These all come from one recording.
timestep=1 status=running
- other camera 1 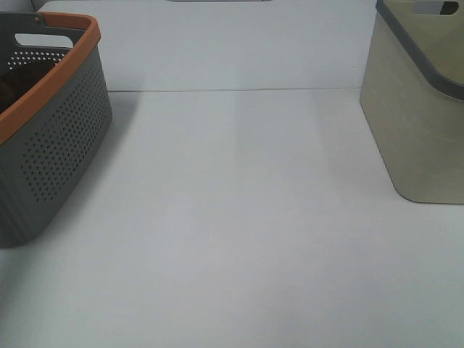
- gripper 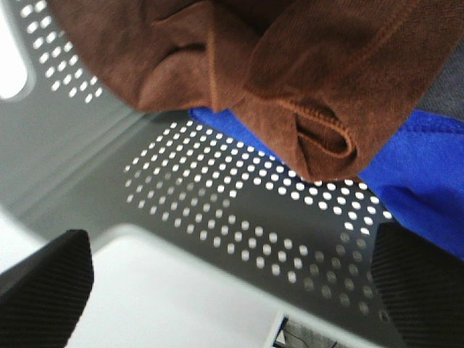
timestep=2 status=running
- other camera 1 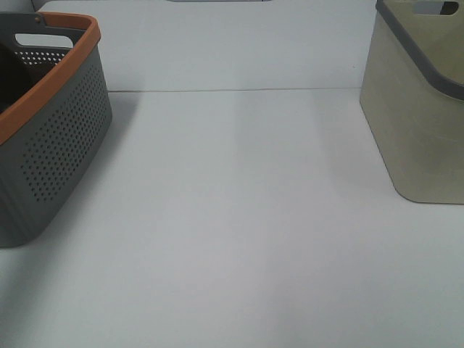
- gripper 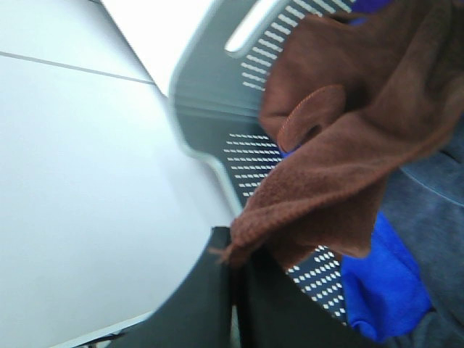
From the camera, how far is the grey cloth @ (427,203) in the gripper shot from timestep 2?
32.9 cm
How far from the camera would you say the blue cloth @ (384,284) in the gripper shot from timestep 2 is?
35.2 cm
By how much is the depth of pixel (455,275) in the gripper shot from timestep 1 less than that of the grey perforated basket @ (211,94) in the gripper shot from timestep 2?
30.6 cm
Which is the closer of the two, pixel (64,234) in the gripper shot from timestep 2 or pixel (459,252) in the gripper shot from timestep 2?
pixel (459,252) in the gripper shot from timestep 2
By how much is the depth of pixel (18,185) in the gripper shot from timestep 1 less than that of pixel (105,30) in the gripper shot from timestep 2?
50.4 cm
